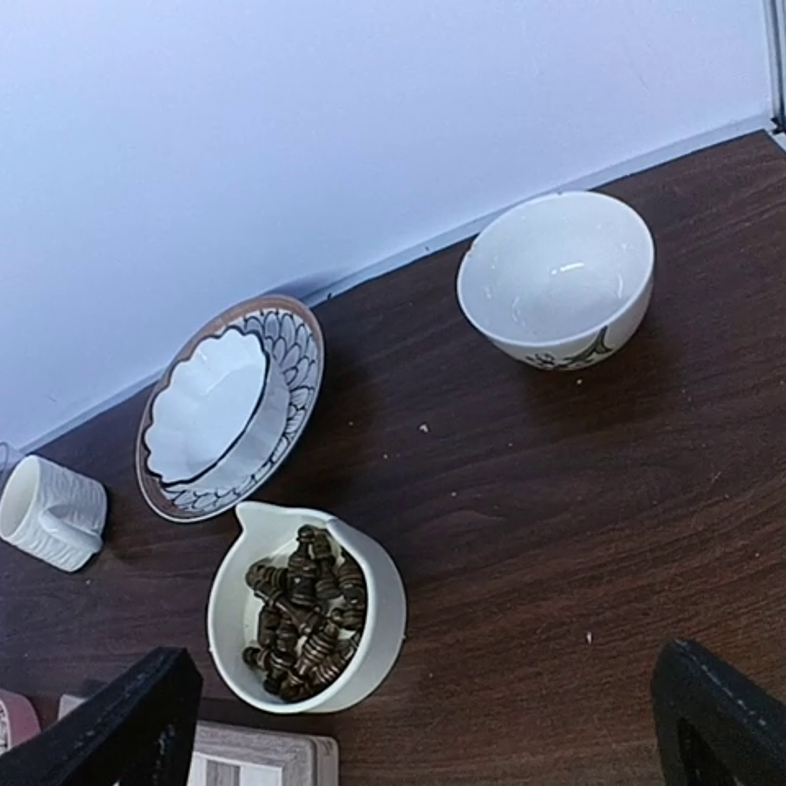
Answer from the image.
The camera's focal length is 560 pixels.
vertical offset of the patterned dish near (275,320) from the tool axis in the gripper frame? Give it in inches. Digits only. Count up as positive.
-1.6
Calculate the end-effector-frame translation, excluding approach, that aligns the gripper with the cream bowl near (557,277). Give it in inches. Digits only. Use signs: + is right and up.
[+3.5, +0.5]
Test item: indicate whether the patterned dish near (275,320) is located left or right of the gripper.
left
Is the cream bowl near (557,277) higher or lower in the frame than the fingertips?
higher
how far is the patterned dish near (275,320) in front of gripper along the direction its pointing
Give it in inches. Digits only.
14.6
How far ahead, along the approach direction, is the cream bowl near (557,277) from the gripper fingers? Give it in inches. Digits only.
11.2
